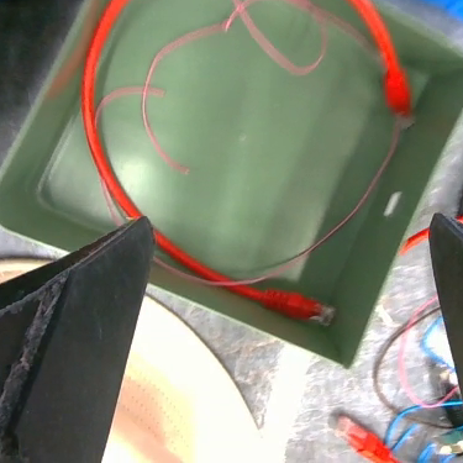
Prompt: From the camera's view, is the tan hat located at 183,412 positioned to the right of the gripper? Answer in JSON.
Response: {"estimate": false}

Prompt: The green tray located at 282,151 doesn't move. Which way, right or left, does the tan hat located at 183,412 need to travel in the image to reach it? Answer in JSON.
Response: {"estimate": "right"}

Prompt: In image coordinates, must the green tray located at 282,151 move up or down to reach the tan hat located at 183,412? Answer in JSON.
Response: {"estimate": "down"}

